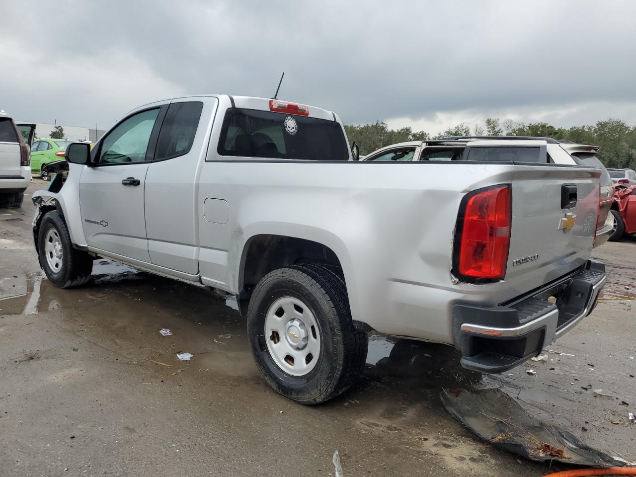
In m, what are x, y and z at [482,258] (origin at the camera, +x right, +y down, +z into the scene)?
(0.78, 0.09, 2.34)

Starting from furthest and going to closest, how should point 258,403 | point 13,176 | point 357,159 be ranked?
point 13,176 → point 357,159 → point 258,403

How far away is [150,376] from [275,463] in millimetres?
1352

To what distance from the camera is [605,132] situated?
43.4m

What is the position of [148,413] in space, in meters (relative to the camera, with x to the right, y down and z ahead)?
(-1.02, 1.05, 2.97)

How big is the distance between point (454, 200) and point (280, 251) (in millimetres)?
1427

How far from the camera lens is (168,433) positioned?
277cm

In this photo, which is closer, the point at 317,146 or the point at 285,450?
the point at 285,450

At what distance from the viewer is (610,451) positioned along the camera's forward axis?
2799 mm

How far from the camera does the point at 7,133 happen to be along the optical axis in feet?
34.3

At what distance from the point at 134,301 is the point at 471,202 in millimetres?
3989

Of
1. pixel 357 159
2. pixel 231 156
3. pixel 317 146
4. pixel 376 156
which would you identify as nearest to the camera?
pixel 231 156

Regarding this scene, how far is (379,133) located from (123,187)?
43.5 metres

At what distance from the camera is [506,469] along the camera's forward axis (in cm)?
255

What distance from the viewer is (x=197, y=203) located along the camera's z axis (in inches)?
143

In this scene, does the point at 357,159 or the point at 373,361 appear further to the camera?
the point at 357,159

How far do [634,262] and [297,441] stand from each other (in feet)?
26.8

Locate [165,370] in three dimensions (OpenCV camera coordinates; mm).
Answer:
(-1110, 959, 3584)

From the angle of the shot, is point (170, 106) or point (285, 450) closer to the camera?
point (285, 450)

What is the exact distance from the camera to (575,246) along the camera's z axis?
315cm

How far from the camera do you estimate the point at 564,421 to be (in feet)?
10.2

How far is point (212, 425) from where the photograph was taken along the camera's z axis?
9.43 ft

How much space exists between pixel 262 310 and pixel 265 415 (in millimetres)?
646
